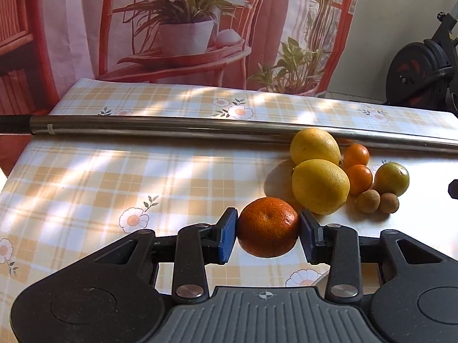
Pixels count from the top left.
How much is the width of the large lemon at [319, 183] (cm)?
Maybe 6.0 cm.
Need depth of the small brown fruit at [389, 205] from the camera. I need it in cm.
28.7 cm from the camera.
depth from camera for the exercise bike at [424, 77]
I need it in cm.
Approximately 110.5 cm.
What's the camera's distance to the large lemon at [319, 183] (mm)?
The depth is 255 mm.
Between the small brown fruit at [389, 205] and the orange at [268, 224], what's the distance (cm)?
My estimate is 21.7 cm.
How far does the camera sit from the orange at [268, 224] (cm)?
I'd say 12.9 cm.
